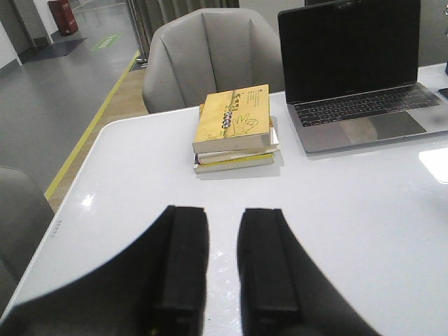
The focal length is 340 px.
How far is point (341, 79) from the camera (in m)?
0.792
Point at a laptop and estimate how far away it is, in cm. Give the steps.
Pixel: (353, 91)
Edge pixels: (285, 83), (417, 61)
Apparent size = √((417 − 285)² + (83 − 61)²) = 134 px
Physical size ≈ 29.7 cm
Depth = focal length × physical size ÷ apparent size = 340 × 29.7 ÷ 134 = 75.4 cm
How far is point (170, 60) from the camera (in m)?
1.106
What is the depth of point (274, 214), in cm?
10.8
